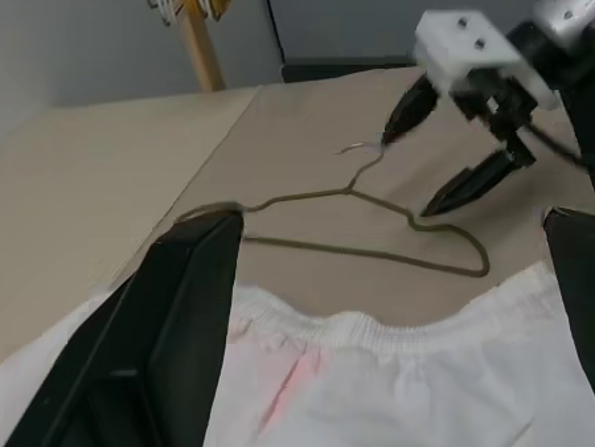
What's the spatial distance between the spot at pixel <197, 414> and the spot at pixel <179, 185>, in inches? 19.5
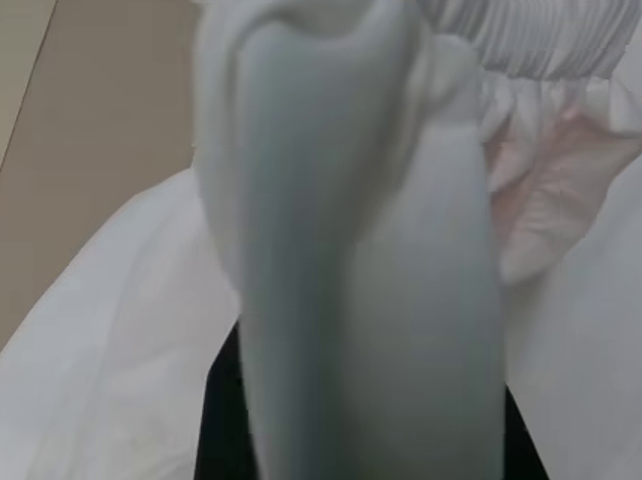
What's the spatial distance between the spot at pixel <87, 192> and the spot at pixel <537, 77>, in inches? 10.0
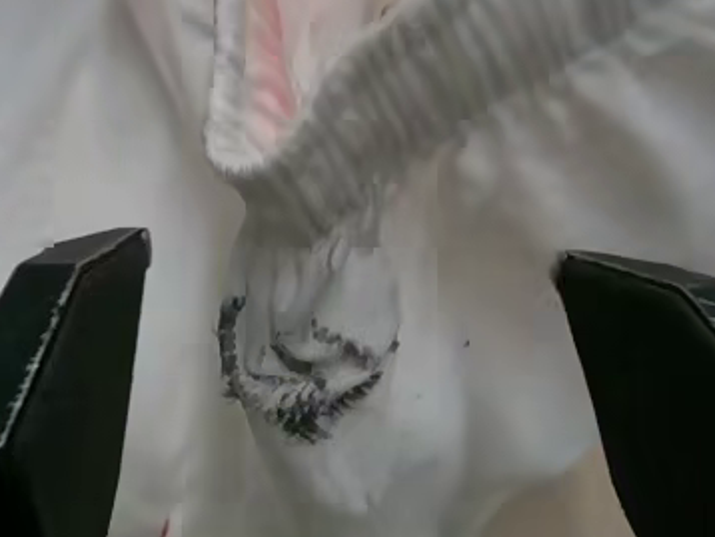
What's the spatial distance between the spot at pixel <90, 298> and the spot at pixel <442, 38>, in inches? 1.9
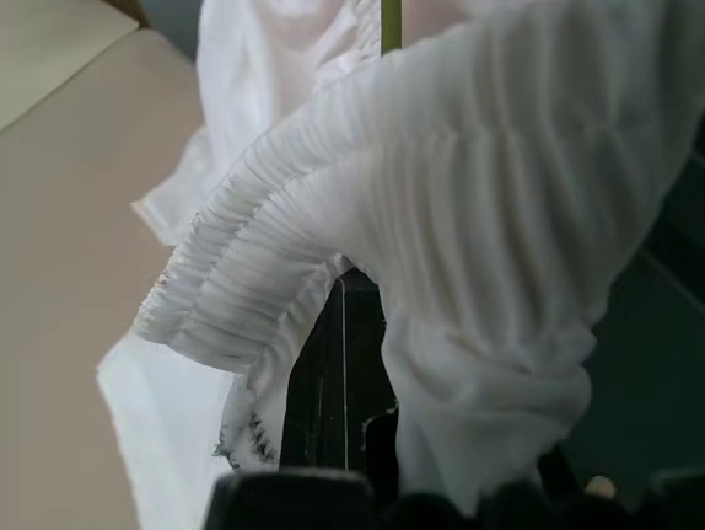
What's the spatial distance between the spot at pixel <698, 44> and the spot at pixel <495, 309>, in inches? 1.7
